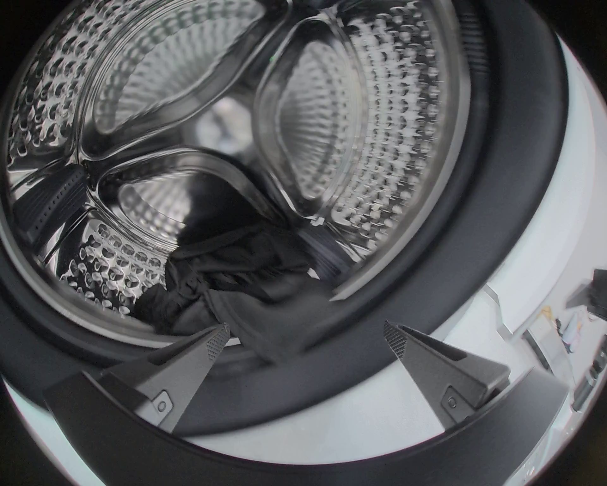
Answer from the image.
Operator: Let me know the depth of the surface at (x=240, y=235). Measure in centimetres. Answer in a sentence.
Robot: Looking through the camera, the surface at (x=240, y=235) is about 22.6 cm away.
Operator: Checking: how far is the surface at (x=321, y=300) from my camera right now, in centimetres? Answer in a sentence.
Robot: From where the picture was taken, the surface at (x=321, y=300) is about 15.0 cm away.
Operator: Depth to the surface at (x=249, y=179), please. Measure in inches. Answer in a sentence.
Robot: The z-distance from the camera to the surface at (x=249, y=179) is 9.5 in.
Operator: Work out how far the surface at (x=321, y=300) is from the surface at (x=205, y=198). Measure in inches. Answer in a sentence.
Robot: The direct distance between the surface at (x=321, y=300) and the surface at (x=205, y=198) works out to 9.3 in.
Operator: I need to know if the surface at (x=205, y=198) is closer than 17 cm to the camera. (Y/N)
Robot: N
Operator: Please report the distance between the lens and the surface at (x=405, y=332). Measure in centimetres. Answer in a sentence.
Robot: The z-distance from the camera to the surface at (x=405, y=332) is 7.1 cm.
